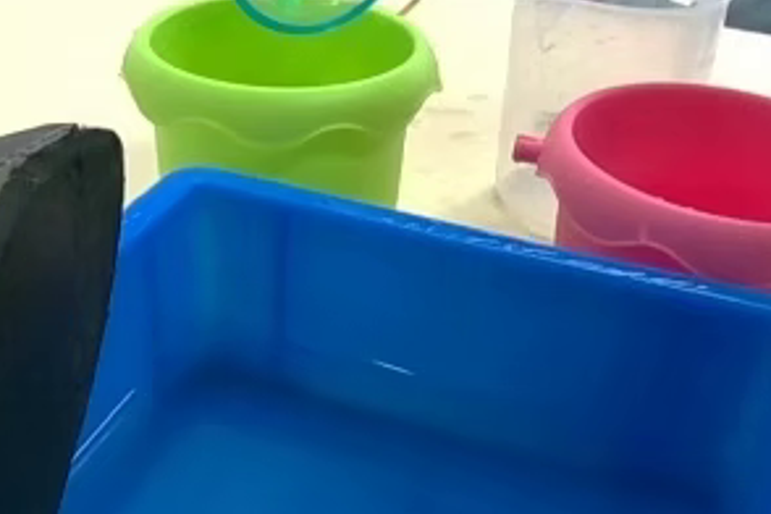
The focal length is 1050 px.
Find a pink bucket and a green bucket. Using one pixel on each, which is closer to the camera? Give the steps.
Pink bucket: pixel (670, 174), depth: about 39.8 cm
Green bucket: pixel (313, 111), depth: about 36.1 cm
Depths: 36.1 < 39.8
Closer: green bucket
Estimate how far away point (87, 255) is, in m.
0.089
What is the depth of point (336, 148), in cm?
37.1
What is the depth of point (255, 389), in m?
0.341
